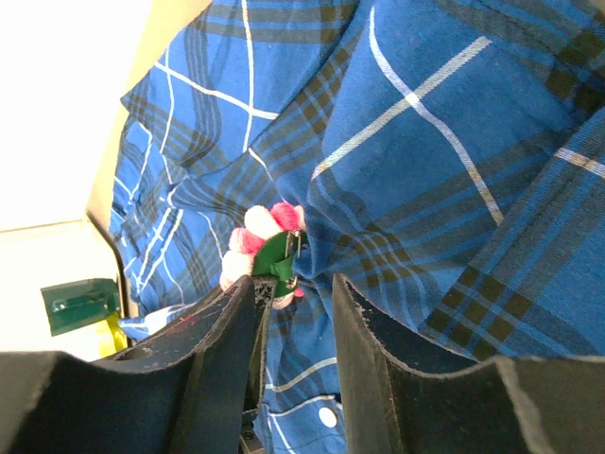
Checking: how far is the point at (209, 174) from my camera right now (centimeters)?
approx. 24.9 centimeters

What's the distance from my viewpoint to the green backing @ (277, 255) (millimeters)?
approx. 195 millimeters

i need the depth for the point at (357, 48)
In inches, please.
approx. 5.3 inches

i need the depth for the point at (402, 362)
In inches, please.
approx. 2.7 inches

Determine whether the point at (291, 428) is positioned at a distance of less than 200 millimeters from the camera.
nope

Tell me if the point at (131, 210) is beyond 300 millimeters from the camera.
yep

